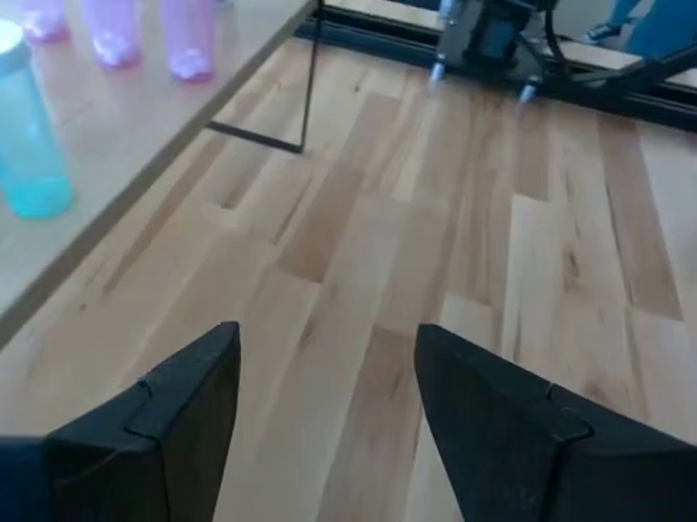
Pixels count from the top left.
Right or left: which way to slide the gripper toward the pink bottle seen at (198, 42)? left
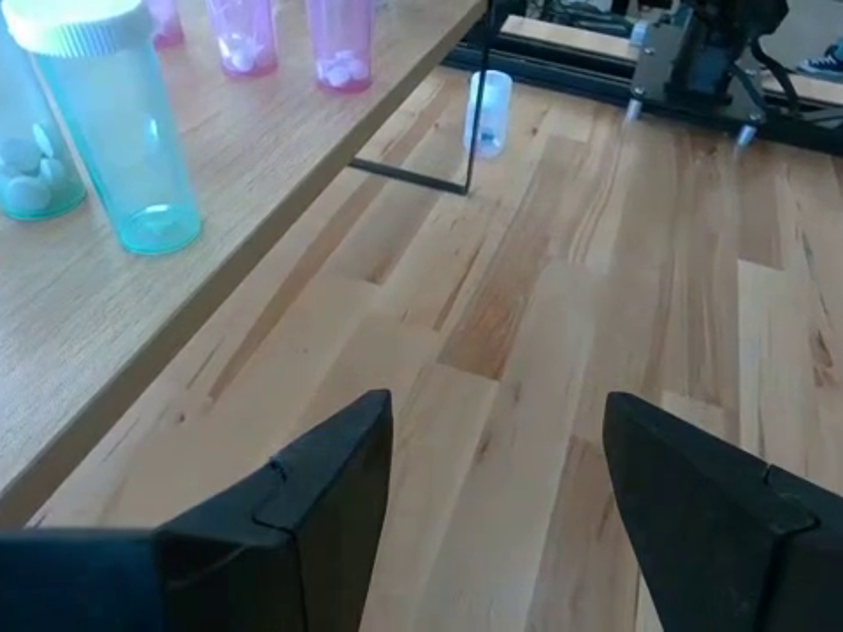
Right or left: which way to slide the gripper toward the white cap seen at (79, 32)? left
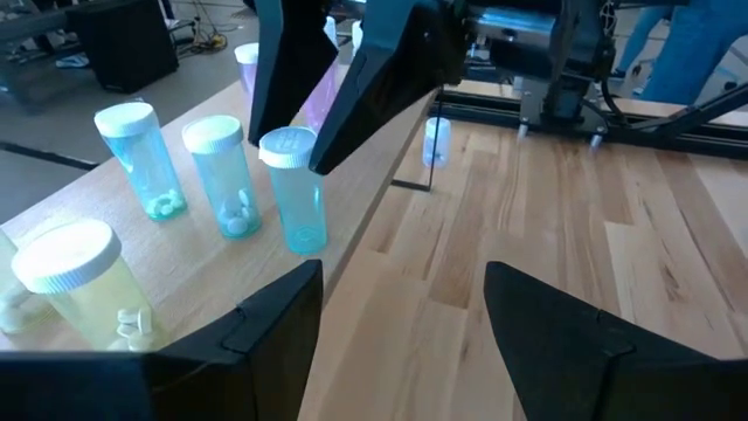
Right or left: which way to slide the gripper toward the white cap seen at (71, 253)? left
